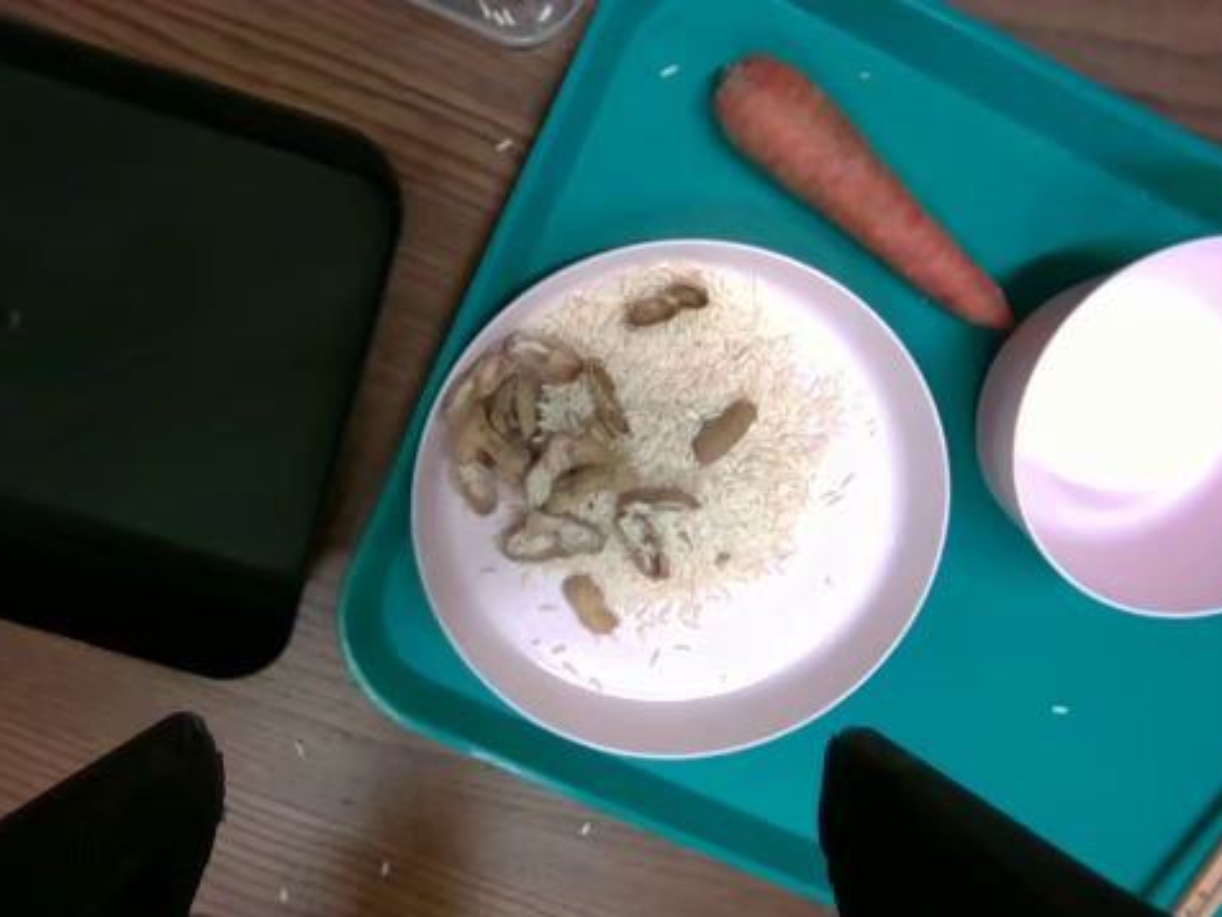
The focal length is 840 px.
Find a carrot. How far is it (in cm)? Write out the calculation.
Position in the image: (791, 129)
Endpoints: (729, 69), (985, 325)
Span in the image = sqrt((985 - 729)^2 + (325 - 69)^2) = 362 px
Actual span ≈ 12.2 cm
Distance from the camera = focal length * actual span / span in the image = 840 * 12.2 / 362 = 28.3 cm
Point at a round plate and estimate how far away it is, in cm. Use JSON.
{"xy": [684, 692], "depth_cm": 32.1}
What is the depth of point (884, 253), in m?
0.276
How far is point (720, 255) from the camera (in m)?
0.276
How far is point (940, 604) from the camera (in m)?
0.318
